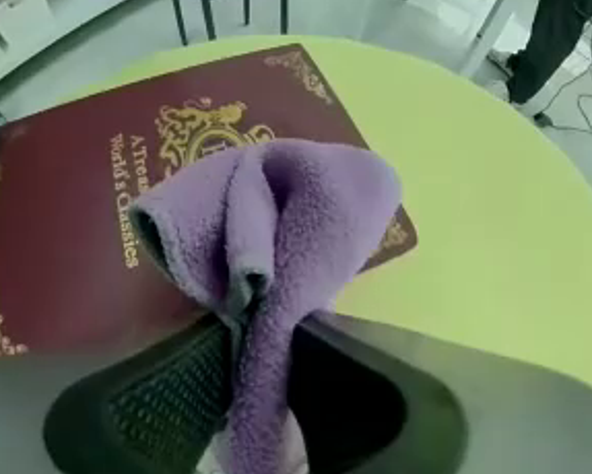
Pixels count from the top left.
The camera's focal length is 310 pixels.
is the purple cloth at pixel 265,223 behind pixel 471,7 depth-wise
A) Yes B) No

B

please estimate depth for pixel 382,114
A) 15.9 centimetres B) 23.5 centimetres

B

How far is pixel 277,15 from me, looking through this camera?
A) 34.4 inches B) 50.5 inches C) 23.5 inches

B

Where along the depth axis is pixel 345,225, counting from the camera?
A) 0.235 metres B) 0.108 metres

B

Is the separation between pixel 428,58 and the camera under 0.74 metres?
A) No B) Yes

A

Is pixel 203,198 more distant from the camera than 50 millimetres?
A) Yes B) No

A

